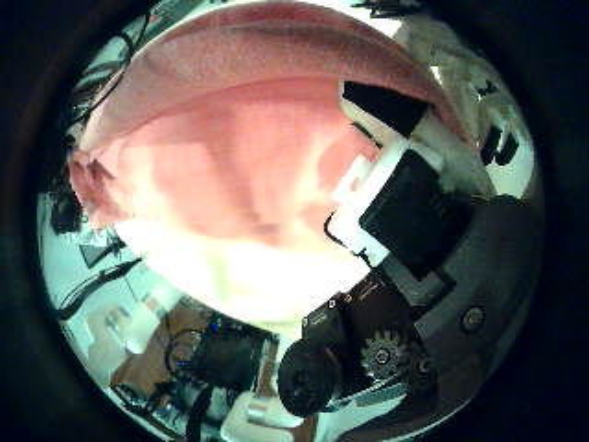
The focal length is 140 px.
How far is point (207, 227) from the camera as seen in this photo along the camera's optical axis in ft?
0.70

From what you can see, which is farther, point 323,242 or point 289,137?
point 323,242

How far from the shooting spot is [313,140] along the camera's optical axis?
0.14 metres

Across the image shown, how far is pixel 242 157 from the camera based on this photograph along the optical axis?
0.16m

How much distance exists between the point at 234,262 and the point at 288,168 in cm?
18.5

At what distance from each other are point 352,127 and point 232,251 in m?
0.25

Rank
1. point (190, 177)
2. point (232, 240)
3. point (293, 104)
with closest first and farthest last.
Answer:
1. point (293, 104)
2. point (190, 177)
3. point (232, 240)

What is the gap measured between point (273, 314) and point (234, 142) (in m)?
0.34

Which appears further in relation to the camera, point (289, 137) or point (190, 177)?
point (190, 177)

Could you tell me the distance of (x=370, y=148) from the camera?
0.14 metres

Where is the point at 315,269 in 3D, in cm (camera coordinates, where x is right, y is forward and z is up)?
(4.1, 21.0, -8.3)

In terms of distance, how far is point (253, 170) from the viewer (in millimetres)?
166

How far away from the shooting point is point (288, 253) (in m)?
0.21

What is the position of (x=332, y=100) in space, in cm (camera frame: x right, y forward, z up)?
(4.7, 12.1, 13.0)

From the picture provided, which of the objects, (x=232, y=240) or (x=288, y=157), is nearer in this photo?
(x=288, y=157)

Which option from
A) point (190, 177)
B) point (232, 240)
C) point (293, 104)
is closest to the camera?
point (293, 104)

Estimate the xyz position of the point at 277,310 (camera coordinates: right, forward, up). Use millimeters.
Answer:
(-29, 272, -206)

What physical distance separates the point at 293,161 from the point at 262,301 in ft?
0.91

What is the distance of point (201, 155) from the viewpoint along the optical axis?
0.490 feet

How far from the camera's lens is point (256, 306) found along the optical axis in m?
0.28

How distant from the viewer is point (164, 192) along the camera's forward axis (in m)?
0.19

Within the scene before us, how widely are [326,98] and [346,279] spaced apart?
10.09 inches

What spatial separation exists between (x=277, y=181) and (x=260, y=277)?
0.17 m
